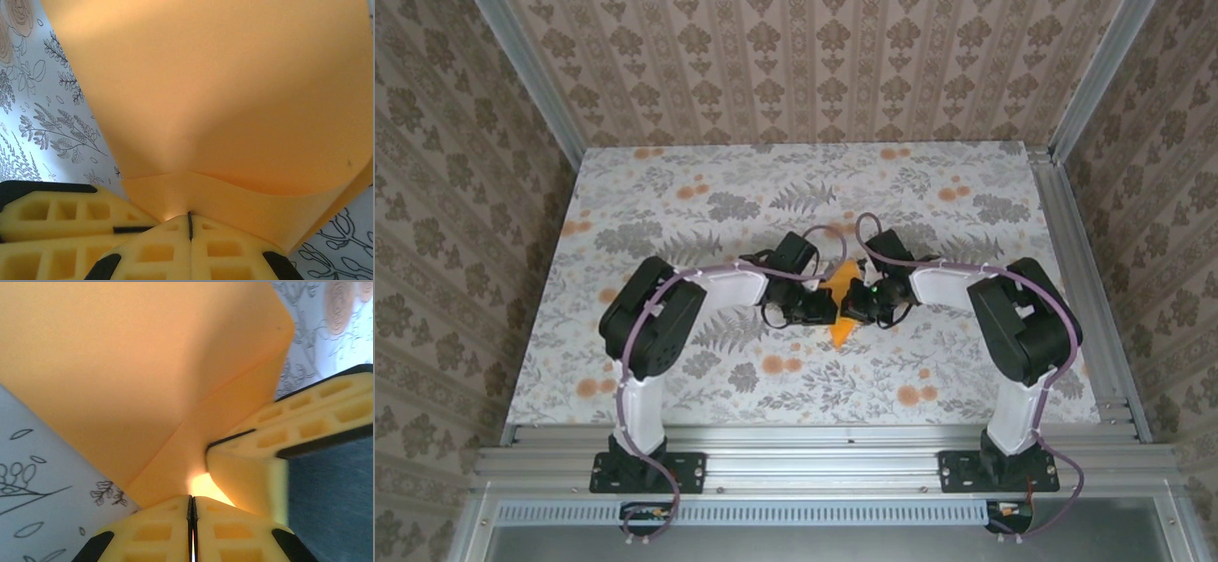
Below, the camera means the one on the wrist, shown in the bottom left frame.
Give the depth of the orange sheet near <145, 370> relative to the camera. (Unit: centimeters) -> 7.3 cm.
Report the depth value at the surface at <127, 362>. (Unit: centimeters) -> 6.9 cm from the camera.
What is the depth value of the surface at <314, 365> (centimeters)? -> Its depth is about 13.3 cm.
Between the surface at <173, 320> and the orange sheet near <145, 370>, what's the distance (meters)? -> Straight line: 0.019 m.
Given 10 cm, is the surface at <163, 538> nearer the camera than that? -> yep
